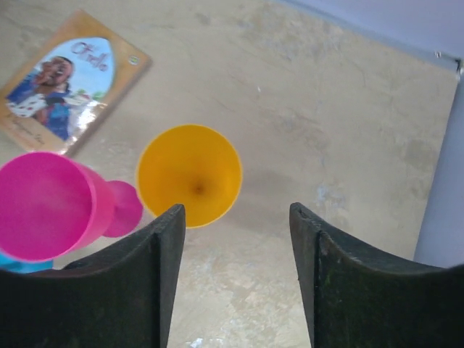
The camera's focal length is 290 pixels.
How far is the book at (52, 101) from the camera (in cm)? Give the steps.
True size ≈ 19.7 cm
Edges: (16, 141), (116, 35)
Apparent size = sqrt((116 - 16)^2 + (141 - 35)^2) = 146 px
Distance from the camera = focal length * true size / apparent size = 290 * 19.7 / 146 = 39.1 cm
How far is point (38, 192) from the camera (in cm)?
25.5
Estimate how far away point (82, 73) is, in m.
0.39
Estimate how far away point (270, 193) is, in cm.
39.3
